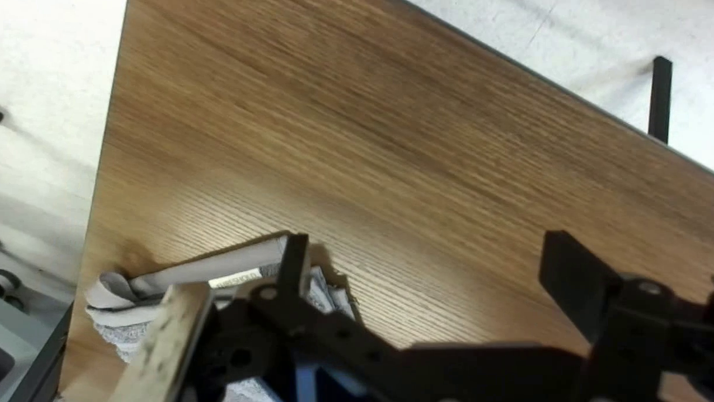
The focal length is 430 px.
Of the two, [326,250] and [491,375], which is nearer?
[491,375]

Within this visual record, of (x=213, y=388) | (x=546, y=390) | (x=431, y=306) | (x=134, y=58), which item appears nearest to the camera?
(x=546, y=390)

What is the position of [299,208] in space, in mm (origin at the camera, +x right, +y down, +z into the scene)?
(-33, 5, 250)

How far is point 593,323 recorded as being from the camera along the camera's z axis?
12.9 centimetres

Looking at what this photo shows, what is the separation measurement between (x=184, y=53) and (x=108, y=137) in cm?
7.3

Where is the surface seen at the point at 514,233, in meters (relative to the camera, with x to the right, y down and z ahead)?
(0.088, 0.018, 0.240)

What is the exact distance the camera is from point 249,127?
0.747 feet

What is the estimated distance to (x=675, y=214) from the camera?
0.729ft

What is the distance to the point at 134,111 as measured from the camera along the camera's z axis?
23.1cm

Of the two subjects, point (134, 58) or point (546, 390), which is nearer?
point (546, 390)

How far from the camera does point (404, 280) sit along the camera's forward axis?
0.876 ft

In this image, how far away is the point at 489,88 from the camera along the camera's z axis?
7.96 inches

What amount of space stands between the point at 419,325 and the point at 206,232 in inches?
5.91

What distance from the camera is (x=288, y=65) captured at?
209mm

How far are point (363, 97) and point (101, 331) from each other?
0.24 m

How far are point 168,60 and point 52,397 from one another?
35.8 cm

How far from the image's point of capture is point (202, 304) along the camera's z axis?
0.348 ft

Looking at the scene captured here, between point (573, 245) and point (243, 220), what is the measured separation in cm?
18.2

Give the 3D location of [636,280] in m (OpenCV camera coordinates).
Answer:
(0.079, 0.023, 0.121)

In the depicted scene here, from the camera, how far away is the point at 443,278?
26.3 cm

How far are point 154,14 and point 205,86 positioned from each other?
0.04 meters

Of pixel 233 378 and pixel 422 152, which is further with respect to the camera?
pixel 422 152

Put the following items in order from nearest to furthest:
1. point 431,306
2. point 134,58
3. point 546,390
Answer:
point 546,390 → point 134,58 → point 431,306
